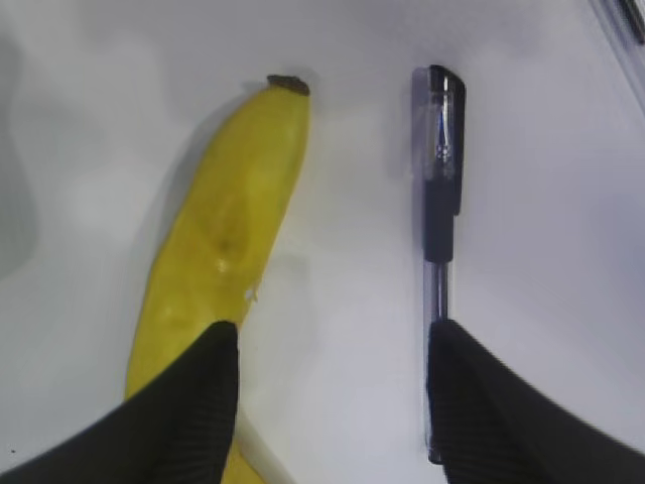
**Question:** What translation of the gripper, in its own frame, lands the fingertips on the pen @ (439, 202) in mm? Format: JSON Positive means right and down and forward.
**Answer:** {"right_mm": 38, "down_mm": -18, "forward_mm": 65}

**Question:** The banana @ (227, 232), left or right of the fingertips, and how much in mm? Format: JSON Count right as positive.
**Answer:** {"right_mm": -32}

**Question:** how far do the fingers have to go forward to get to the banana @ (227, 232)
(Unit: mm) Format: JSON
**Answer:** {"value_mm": 41}

